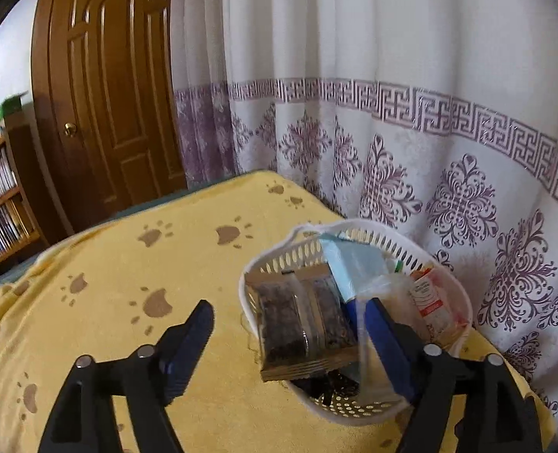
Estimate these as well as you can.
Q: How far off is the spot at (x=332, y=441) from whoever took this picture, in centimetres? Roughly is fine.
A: Depth: 13 centimetres.
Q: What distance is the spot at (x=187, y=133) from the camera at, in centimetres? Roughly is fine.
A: I'd estimate 88 centimetres.
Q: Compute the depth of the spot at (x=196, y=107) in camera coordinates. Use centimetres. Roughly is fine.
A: Roughly 77 centimetres from the viewpoint.
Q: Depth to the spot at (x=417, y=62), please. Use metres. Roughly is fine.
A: Looks like 0.18 metres.
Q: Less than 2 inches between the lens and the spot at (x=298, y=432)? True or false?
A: false
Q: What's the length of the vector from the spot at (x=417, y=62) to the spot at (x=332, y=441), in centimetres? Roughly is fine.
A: The distance is about 37 centimetres.
